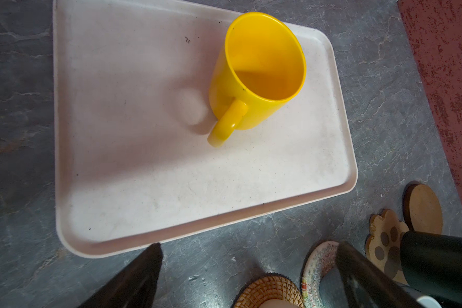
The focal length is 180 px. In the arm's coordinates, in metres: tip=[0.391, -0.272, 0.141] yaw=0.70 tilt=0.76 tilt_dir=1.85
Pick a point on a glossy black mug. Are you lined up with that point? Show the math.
Glossy black mug: pixel (451, 259)
Going straight down, the gripper lands at: (208, 220)
Error right in the picture: about 0.314 m
Error up in the picture: about -0.054 m
Picture right, in the arm's axes = (cos(yaw), sin(yaw)) = (cos(0.70), sin(0.70)) = (0.765, 0.644)
Picture up, in the arm's axes = (-sin(yaw), cos(yaw)) = (-0.644, 0.765)
Move = error right * picture right + error up * picture up = 0.314 * (0.765, 0.644) + (-0.054) * (-0.644, 0.765) = (0.275, 0.161) m
New position = tip + move = (0.391, -0.272) + (0.275, 0.161) = (0.666, -0.111) m
Length of the move = sqrt(0.275^2 + 0.161^2) = 0.319 m
Lined up (within 0.02 m)? 0.319 >= 0.02, so no
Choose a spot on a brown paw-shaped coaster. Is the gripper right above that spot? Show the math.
Brown paw-shaped coaster: pixel (386, 240)
Going straight down, the gripper lands at: (208, 220)
Error right in the picture: about 0.308 m
Error up in the picture: about -0.047 m
Picture right, in the arm's axes = (cos(yaw), sin(yaw)) = (cos(0.70), sin(0.70)) = (0.765, 0.644)
Picture up, in the arm's axes = (-sin(yaw), cos(yaw)) = (-0.644, 0.765)
Move = error right * picture right + error up * picture up = 0.308 * (0.765, 0.644) + (-0.047) * (-0.644, 0.765) = (0.266, 0.162) m
New position = tip + move = (0.391, -0.272) + (0.266, 0.162) = (0.657, -0.110) m
Length of the move = sqrt(0.266^2 + 0.162^2) = 0.311 m
Lined up (within 0.02 m)? 0.311 >= 0.02, so no
